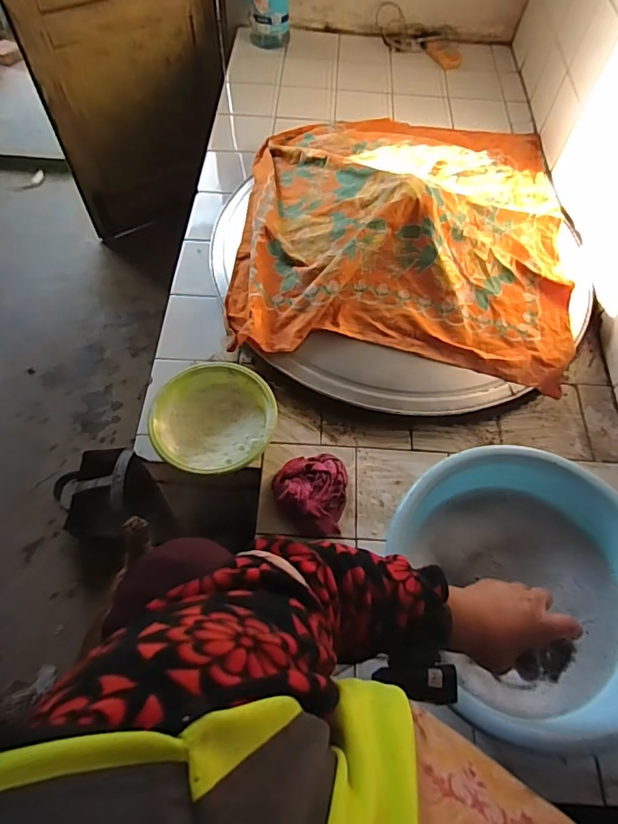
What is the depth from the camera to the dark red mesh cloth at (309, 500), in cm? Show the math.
Opposite edges: (321, 453), (320, 538)
Physical size across the view: about 13.1 cm
Size in pixels = sqrt((321 - 320)^2 + (538 - 453)^2) = 85 px
Focal length: about 490 px
Depth = focal length * physical size / size in pixels = 490 * 13.1 / 85 = 75.5 cm
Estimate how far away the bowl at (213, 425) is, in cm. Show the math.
Opposite edges: (148, 418), (277, 417)
Physical size across the view: about 20.7 cm
Size in pixels = sqrt((277 - 148)^2 + (418 - 417)^2) = 129 px
Depth = focal length * physical size / size in pixels = 490 * 20.7 / 129 = 78.6 cm
